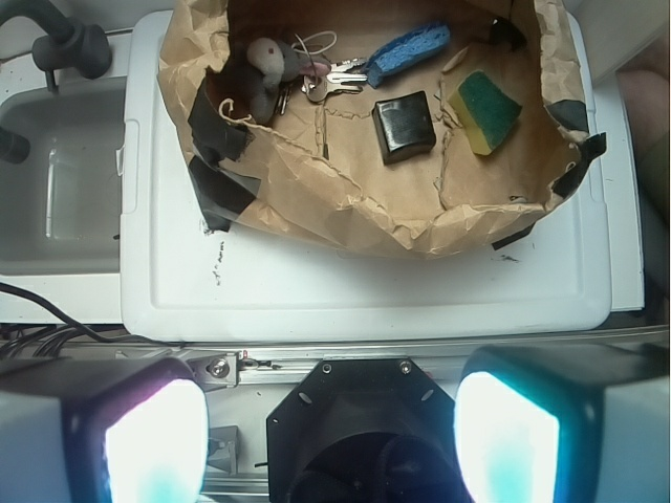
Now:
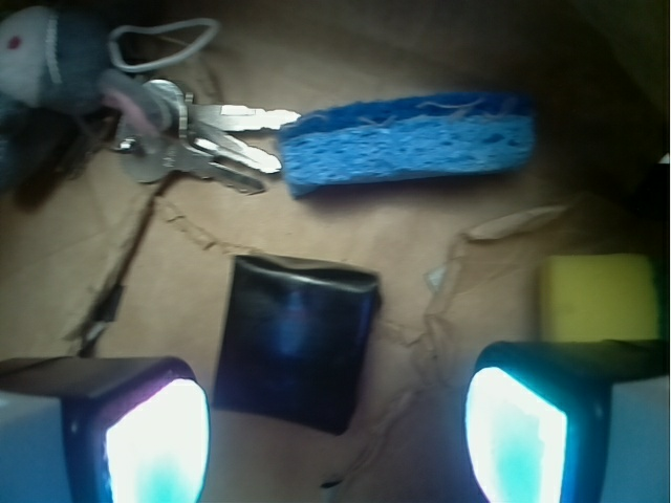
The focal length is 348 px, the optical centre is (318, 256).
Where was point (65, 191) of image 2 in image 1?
[282, 120]
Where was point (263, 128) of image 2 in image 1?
[354, 66]
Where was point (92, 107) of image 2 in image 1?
[296, 75]
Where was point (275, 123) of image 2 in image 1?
[357, 63]
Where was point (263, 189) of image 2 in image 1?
[362, 89]
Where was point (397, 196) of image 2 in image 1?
[411, 72]
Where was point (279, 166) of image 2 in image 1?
[366, 77]
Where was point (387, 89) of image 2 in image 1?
[391, 37]
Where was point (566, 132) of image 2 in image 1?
[458, 27]
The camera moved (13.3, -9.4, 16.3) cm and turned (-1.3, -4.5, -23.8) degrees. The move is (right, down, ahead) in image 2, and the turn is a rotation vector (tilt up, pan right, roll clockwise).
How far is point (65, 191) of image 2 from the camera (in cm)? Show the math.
Match in image 1: (282, 120)
Lens distortion: too large to triangulate
Estimated depth ≈ 12.0 cm
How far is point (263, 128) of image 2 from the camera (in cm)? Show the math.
Match in image 1: (354, 66)
Lens distortion: small
Without the rotation = (354, 66) rotated by (1.3, 4.5, 23.8) degrees = (460, 89)
Disparity in x = 460 - 263 = 197 px
Pixels from centre = 460 - 318 = 142 px
Depth = (focal length * move right - pixels from centre * move ahead) / disparity = (348 * 13.3 - 142 * 16.3) / 197 = (4628.4 - 2314.6) / 197 = 2313.8 / 197 = 11.7 cm
